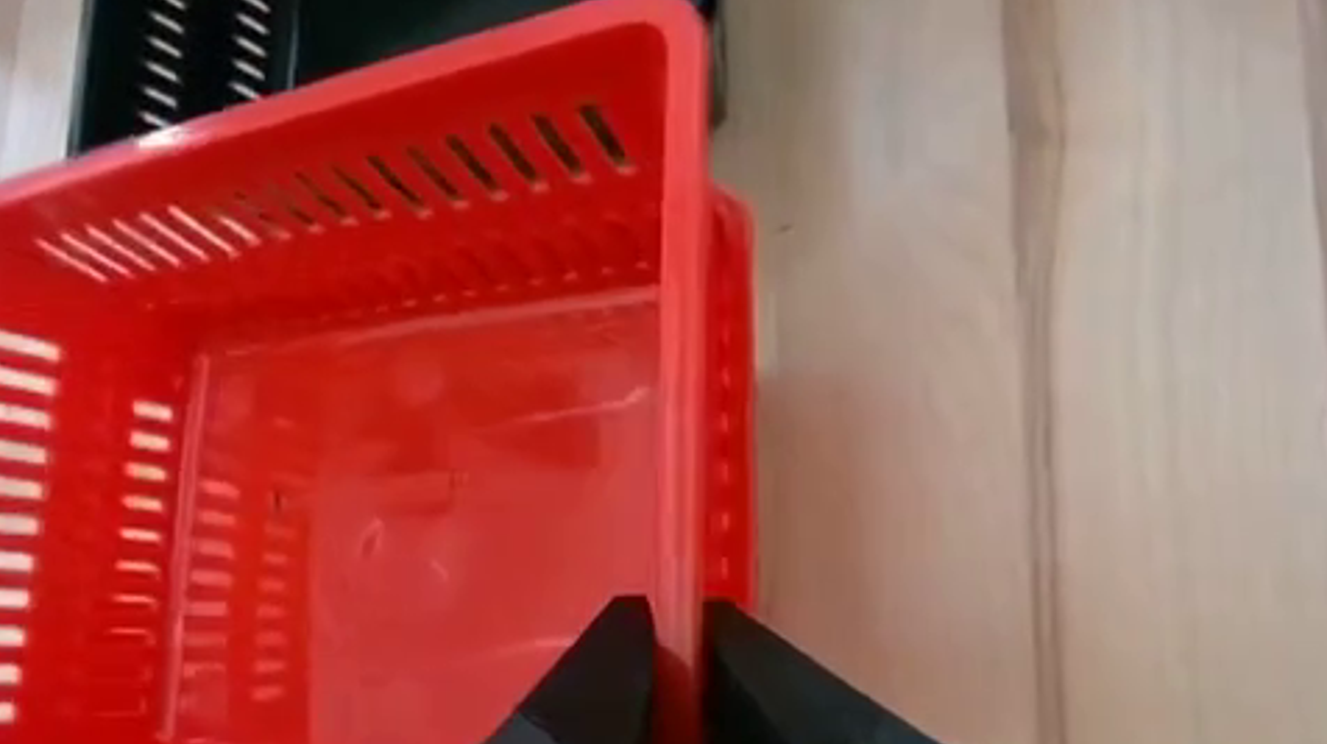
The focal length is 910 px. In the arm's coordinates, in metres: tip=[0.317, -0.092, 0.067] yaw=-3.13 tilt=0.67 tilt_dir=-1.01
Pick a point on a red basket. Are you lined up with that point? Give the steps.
Red basket: pixel (316, 408)
Where the gripper would land if lowered vertically: (789, 658)
Error right in the image ≈ -0.088 m
Error up in the image ≈ 0.052 m
Image right, in the arm's axes = (cos(yaw), sin(yaw)) = (cos(-3.13), sin(-3.13)) = (-1.000, -0.012)
Image up, in the arm's axes = (-sin(yaw), cos(yaw)) = (0.012, -1.000)
Move = error right · image right + error up · image up = -0.088 · (-1.000, -0.012) + 0.052 · (0.012, -1.000) = (0.089, -0.051) m
Target = tip + move = (0.317, -0.092) + (0.089, -0.051) = (0.406, -0.143) m
Length of the move = √(0.089² + (-0.051)²) = 0.103 m
Lined up (within 0.02 m)? 0.103 ≥ 0.02, so no
